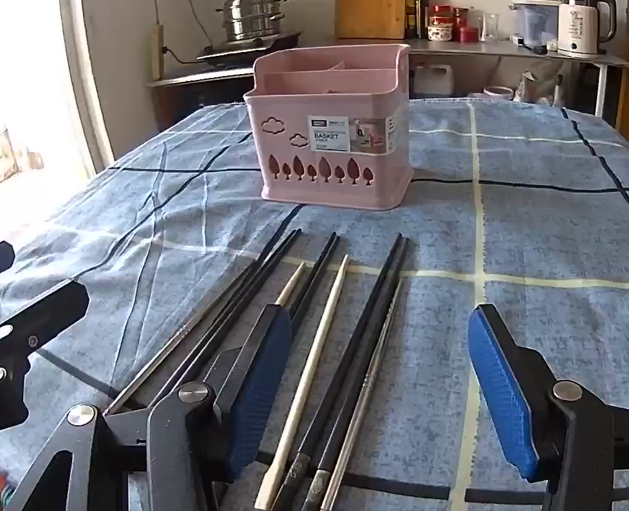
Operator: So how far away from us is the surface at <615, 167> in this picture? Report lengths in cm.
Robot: 35.5
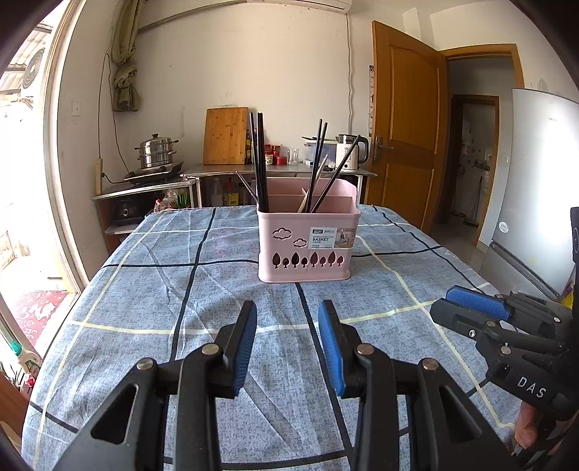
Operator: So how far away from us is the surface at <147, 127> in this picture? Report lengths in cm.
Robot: 126.4
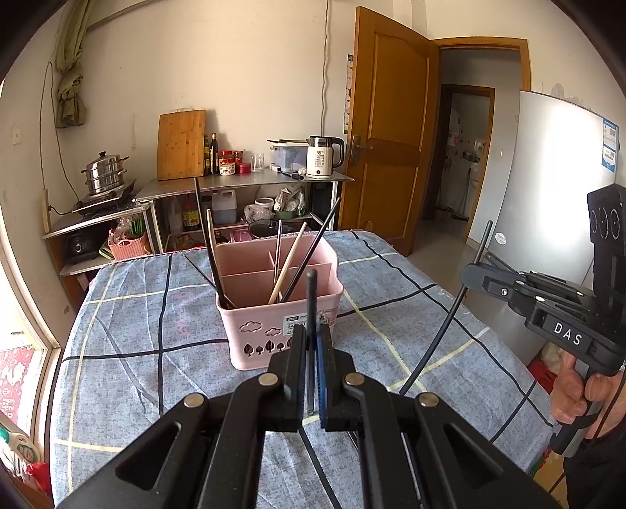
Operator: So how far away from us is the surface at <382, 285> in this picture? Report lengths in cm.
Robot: 46.9
